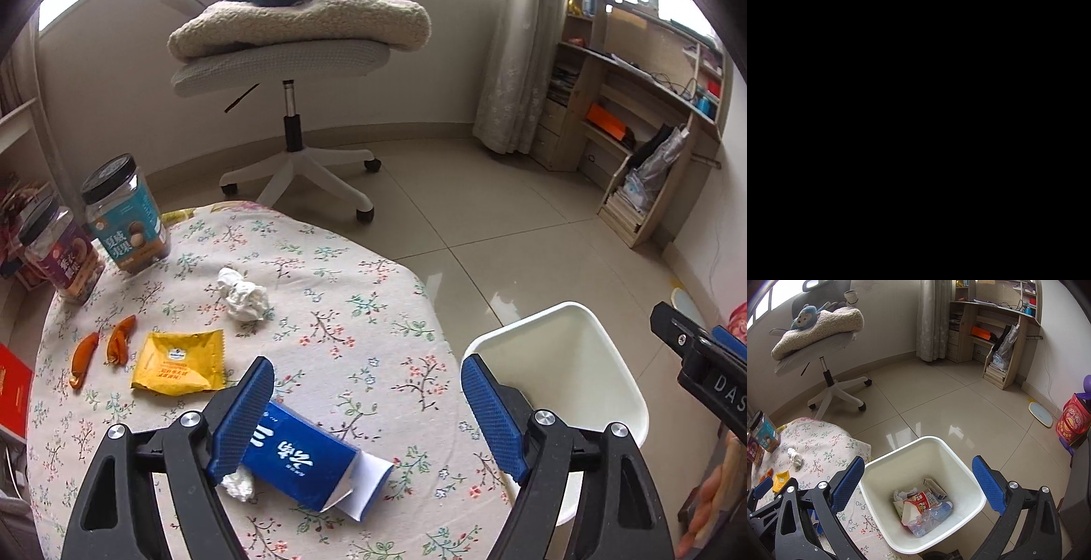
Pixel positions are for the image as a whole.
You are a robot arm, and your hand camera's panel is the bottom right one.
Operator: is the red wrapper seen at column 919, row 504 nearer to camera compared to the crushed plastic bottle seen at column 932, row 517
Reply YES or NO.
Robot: NO
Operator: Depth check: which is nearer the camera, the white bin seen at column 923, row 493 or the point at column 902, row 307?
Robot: The white bin seen at column 923, row 493
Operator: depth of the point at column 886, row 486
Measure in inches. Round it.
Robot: 14 inches
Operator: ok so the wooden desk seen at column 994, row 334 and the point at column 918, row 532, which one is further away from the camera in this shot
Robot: The wooden desk seen at column 994, row 334
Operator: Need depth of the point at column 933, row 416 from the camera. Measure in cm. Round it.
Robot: 76 centimetres
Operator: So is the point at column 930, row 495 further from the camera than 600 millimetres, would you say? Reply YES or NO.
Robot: NO
